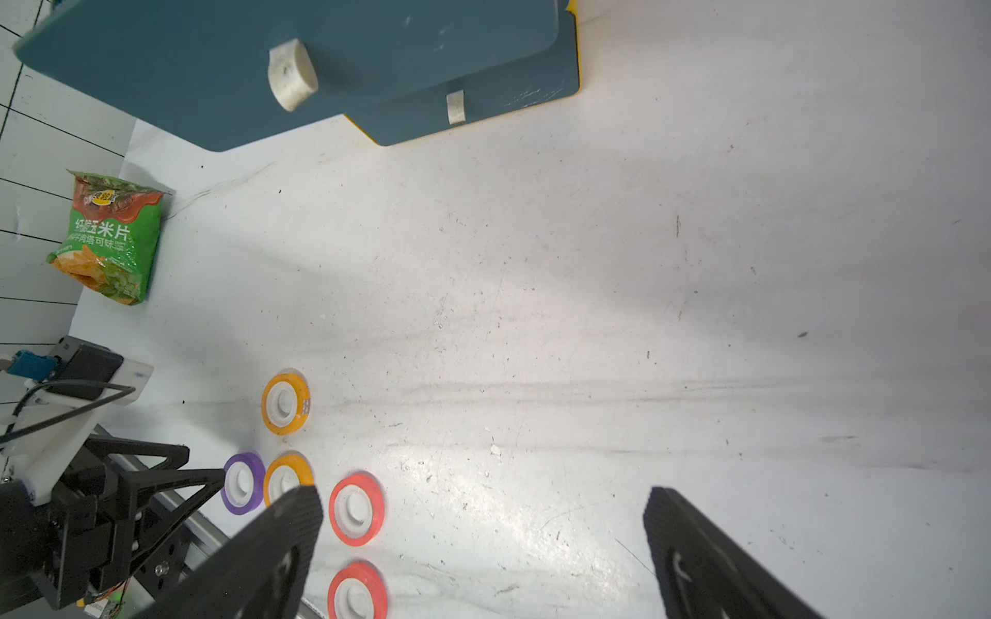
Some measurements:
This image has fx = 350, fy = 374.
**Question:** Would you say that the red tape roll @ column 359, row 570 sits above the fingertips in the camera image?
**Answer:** No.

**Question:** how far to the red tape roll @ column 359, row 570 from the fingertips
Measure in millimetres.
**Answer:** 268 mm.

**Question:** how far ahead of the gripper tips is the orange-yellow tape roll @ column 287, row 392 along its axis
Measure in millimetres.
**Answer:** 207 mm.

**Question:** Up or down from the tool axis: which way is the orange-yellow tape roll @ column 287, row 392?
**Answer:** Down.

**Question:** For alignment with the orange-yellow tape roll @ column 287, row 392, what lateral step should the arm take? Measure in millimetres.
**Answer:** 195 mm to the left.

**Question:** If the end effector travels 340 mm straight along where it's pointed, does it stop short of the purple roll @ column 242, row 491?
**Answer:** No.

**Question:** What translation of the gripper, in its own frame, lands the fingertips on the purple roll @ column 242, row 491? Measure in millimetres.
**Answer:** 242 mm to the left, 217 mm down, 169 mm forward.

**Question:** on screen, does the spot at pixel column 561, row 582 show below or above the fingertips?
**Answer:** Below.

